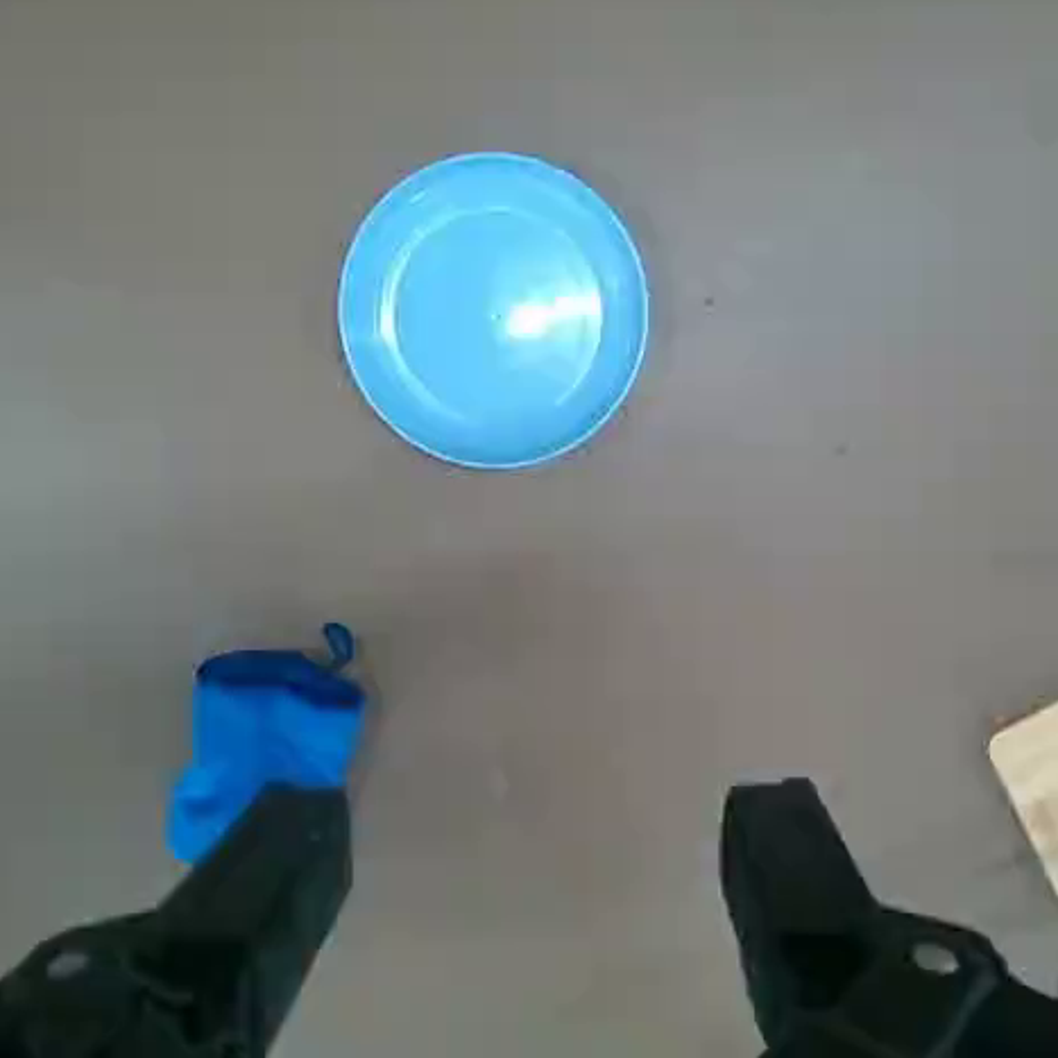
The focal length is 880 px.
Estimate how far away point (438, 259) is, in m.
0.568
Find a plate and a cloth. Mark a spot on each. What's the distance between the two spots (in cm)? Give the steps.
Plate: pixel (495, 313), depth ≈ 57.5 cm
Cloth: pixel (261, 730), depth ≈ 59.0 cm
Gap in the image plane ≈ 32.0 cm
Depth gap = 59.0 - 57.5 = 1.5 cm
Total distance = √(gap in the image plane² + depth gap²) = √(32.0² + 1.5²) = 32.0 cm
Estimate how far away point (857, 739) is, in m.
0.641
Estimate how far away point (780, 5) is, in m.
0.553
